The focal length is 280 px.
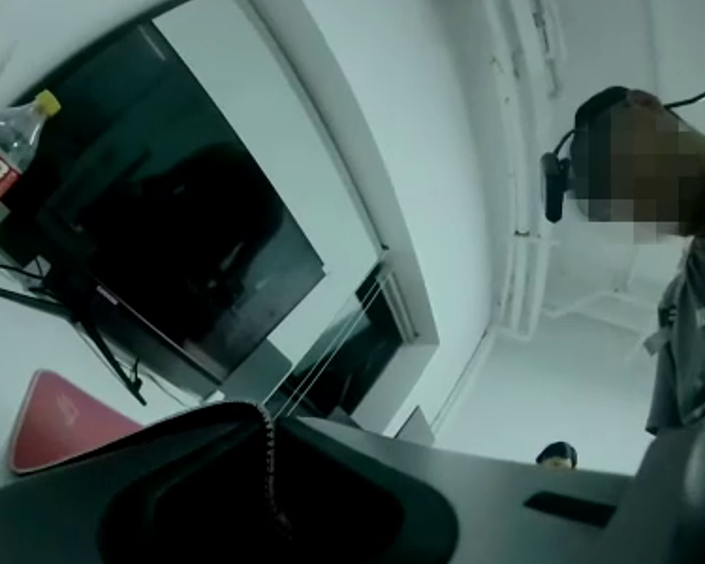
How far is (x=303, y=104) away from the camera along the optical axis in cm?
92.6

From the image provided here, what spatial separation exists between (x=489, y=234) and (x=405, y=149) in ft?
5.234

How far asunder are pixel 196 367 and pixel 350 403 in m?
1.477

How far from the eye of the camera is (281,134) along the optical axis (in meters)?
0.885

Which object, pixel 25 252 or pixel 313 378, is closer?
pixel 25 252

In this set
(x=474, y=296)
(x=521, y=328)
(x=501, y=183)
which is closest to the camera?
(x=501, y=183)

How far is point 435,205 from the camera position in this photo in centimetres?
150.5

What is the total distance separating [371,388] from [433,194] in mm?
1249

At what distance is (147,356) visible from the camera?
521 mm

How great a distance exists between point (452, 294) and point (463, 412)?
5.105 feet

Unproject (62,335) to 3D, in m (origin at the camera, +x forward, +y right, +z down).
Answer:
(0.306, -0.465, 0.094)

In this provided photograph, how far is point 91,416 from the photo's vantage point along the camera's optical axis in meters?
0.235

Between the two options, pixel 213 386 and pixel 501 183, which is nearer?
pixel 213 386

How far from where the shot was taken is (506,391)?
2.806 metres

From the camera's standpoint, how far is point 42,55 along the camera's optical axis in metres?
0.287

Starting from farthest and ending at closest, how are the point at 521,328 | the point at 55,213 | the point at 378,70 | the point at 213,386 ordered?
the point at 521,328
the point at 378,70
the point at 213,386
the point at 55,213

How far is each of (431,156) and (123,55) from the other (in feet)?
4.487

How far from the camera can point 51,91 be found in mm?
212

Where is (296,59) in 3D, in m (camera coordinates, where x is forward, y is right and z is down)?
(0.842, -0.154, -0.793)

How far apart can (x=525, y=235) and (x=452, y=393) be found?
1586mm

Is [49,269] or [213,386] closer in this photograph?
[49,269]

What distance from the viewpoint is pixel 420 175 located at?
4.364 ft

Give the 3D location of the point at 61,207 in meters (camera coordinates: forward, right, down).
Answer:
(0.271, -0.423, -0.116)
